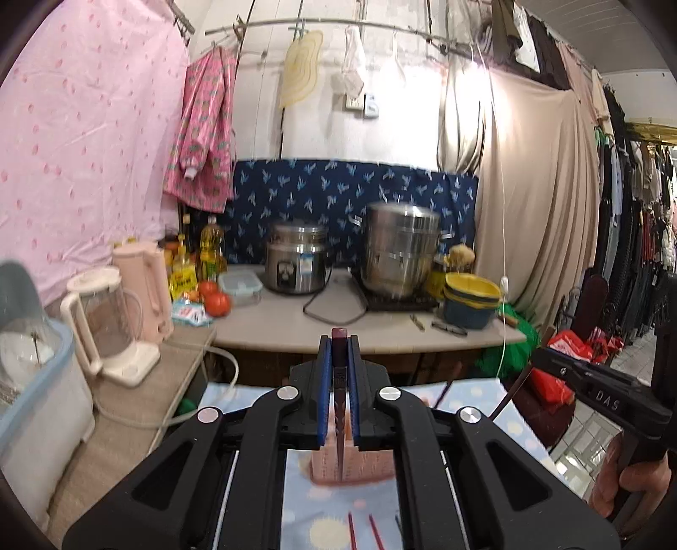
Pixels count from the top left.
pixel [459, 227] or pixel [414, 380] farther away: pixel [459, 227]
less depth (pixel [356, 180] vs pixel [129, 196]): pixel [129, 196]
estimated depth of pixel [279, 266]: 92.3 cm
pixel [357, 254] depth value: 128.2 cm
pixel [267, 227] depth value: 117.7 cm
